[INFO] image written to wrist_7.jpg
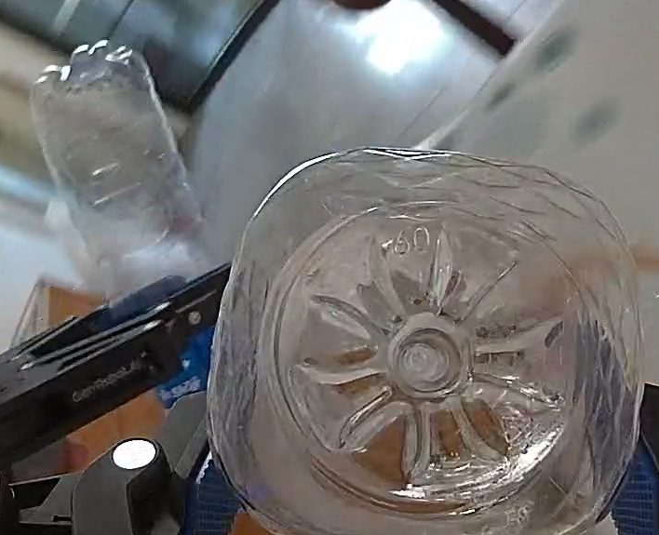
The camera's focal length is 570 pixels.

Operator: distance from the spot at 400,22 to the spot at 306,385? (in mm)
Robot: About 1684 mm
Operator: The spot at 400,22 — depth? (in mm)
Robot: About 1587 mm
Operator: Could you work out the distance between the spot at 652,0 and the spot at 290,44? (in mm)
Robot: About 1969 mm
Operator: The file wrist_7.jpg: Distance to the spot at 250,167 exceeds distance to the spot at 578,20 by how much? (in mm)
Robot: About 1701 mm
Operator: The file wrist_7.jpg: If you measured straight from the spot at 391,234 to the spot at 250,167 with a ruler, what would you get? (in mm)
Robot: About 1966 mm
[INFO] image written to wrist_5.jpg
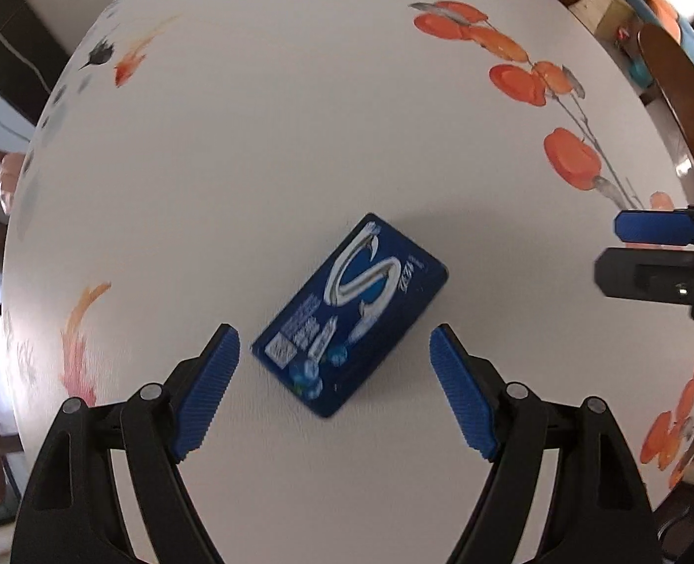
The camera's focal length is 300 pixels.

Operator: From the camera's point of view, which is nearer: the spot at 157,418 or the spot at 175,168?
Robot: The spot at 157,418
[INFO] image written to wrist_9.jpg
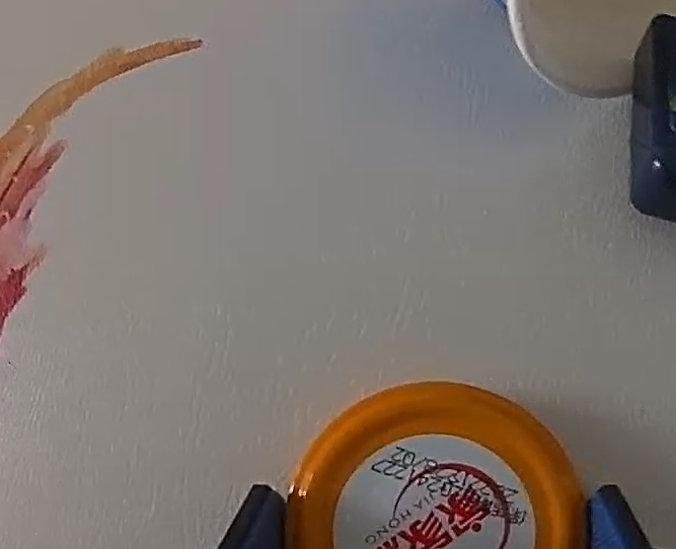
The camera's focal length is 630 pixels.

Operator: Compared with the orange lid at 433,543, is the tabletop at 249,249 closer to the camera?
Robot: No
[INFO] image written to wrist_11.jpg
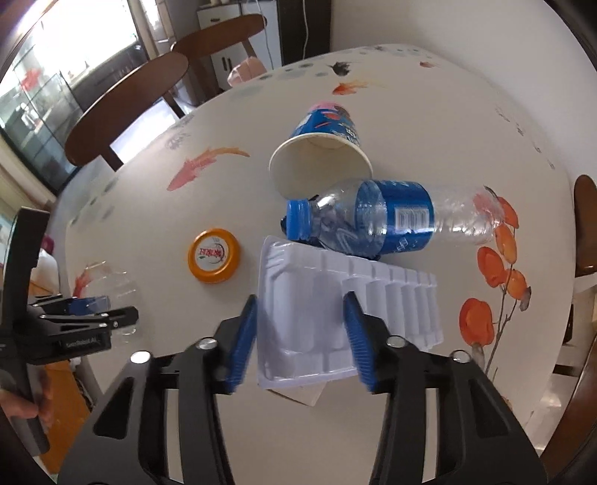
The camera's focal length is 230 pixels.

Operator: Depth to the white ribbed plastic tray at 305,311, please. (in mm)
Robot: About 118 mm
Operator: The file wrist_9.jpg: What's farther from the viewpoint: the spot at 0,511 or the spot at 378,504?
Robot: The spot at 0,511
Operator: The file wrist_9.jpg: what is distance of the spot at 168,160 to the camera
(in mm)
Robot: About 160 mm
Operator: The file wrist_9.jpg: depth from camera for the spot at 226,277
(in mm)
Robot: About 145 mm
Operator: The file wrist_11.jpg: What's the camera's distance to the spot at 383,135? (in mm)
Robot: About 303 mm
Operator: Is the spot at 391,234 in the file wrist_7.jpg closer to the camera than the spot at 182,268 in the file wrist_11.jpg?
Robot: Yes
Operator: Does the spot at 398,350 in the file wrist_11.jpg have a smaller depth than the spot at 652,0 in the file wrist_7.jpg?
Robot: Yes
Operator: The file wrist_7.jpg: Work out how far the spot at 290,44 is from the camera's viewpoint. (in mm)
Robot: About 2077 mm
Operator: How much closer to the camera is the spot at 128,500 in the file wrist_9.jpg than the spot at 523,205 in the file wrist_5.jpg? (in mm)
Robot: 35 mm
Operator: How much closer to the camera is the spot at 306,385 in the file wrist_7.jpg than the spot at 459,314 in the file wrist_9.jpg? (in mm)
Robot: 44 mm
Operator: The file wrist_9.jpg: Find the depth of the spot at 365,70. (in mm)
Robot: About 162 mm
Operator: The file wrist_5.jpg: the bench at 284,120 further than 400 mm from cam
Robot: No
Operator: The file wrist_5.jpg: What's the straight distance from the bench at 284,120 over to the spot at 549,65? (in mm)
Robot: About 267 mm
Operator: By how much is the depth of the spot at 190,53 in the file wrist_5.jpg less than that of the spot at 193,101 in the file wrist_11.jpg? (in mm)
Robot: 1284 mm
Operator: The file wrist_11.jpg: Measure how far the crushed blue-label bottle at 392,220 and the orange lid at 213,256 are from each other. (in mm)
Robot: About 175 mm
